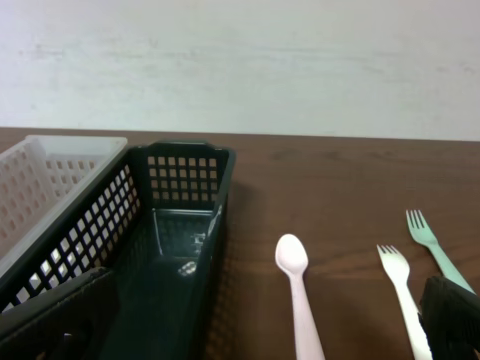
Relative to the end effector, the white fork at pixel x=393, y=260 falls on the right.
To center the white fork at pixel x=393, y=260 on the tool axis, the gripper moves 130 millimetres to the right and 146 millimetres down.
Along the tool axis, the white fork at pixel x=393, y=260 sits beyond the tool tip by 200 millimetres.
